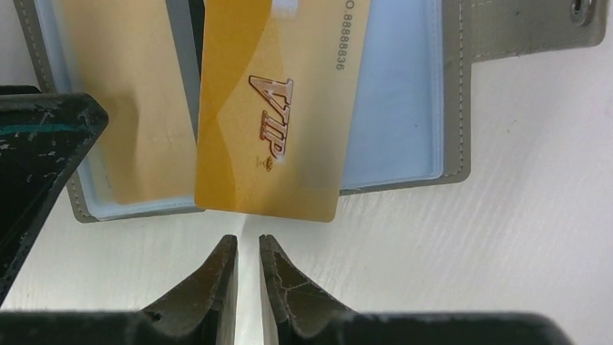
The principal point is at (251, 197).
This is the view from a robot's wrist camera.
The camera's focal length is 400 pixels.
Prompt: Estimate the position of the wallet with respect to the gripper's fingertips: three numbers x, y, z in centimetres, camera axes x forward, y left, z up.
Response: -1.2, 4.7, 7.6

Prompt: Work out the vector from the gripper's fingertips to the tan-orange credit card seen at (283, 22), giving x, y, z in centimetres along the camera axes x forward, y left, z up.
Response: -2.1, -1.2, 7.4

